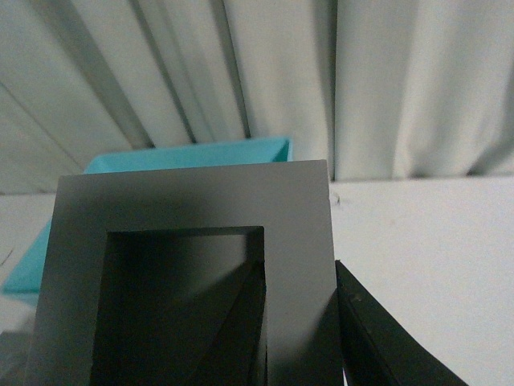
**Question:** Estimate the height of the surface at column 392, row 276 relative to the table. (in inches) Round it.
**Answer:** 0

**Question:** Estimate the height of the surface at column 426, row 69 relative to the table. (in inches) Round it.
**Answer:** 7

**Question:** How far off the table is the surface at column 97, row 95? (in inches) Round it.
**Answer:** 7

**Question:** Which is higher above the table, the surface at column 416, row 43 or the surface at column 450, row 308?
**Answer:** surface at column 416, row 43

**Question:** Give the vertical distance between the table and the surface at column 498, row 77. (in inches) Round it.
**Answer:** 5

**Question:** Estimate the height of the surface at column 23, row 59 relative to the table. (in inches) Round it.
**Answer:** 10

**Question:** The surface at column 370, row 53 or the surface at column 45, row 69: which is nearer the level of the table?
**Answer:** surface at column 370, row 53

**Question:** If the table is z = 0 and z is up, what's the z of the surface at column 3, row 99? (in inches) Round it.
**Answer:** 8

